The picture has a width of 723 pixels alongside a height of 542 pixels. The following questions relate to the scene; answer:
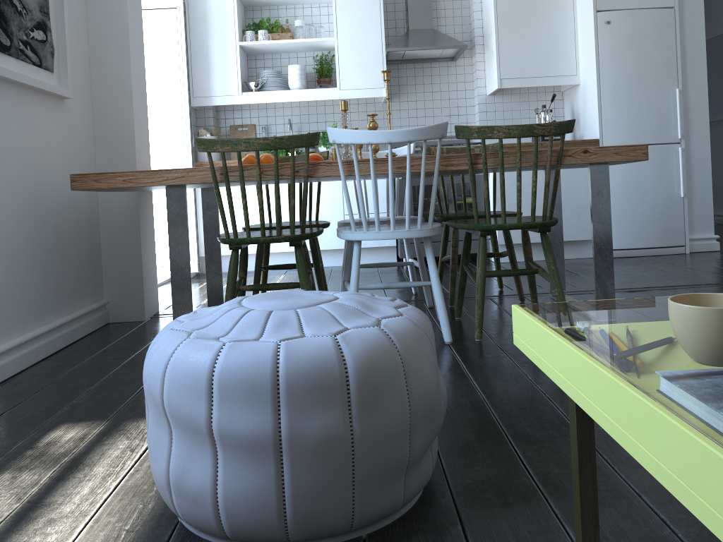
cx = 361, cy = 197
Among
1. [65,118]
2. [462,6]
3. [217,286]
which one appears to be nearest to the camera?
[65,118]

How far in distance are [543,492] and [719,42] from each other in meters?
6.94

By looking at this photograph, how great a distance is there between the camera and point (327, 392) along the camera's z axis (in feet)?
3.34

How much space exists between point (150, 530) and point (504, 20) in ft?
14.7

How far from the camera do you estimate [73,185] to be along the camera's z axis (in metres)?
2.37

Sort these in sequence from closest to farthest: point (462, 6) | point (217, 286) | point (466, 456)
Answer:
1. point (466, 456)
2. point (217, 286)
3. point (462, 6)

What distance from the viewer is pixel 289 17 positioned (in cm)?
534

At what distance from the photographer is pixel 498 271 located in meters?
2.58

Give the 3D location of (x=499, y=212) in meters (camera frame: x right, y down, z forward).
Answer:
(0.71, 0.08, 3.21)

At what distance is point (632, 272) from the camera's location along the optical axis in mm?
3847

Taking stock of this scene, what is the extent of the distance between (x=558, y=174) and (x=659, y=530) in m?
1.52

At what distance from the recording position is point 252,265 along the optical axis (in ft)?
16.2

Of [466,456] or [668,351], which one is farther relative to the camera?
[668,351]

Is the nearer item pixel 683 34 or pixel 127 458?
pixel 127 458

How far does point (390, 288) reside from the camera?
255 centimetres

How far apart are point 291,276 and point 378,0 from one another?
229cm

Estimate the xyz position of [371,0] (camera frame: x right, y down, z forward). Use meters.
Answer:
(0.08, -1.57, 4.97)

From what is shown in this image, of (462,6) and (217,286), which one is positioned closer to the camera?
(217,286)

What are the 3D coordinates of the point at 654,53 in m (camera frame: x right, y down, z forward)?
(2.14, -1.05, 4.53)

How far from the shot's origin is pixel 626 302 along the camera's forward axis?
4.41 meters

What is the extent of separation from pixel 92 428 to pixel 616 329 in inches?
236

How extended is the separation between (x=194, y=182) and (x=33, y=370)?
0.90 m

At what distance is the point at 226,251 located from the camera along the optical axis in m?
4.85
